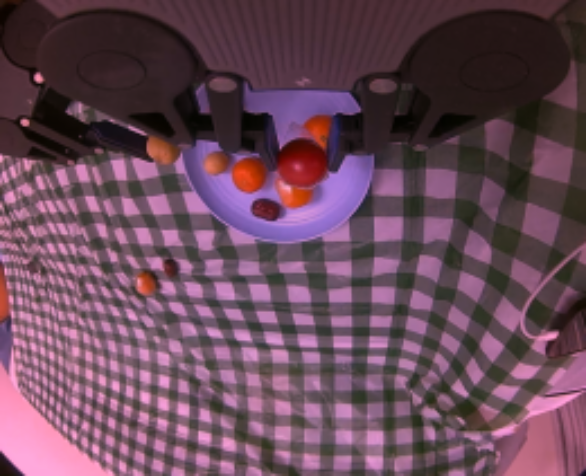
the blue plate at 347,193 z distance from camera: 272mm
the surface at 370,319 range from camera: 400mm
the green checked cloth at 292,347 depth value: 477mm
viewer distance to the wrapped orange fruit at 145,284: 420mm
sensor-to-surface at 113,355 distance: 552mm
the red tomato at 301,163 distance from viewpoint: 132mm
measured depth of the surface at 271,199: 304mm
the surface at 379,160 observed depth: 254mm
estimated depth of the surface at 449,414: 304mm
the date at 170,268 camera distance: 399mm
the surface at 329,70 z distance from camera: 55mm
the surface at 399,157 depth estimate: 247mm
